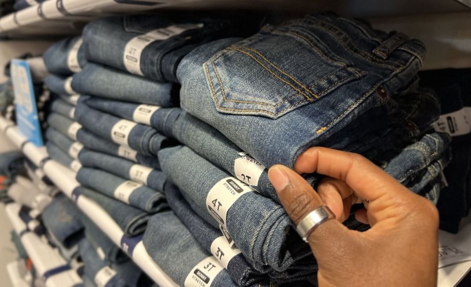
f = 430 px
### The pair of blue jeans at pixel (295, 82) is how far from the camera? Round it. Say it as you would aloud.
Thirty centimetres.

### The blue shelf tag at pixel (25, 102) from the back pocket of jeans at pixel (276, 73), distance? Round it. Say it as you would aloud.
Fifty-six centimetres.

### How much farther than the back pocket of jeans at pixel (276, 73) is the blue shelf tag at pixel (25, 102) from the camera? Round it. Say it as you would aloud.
Forty-one centimetres.

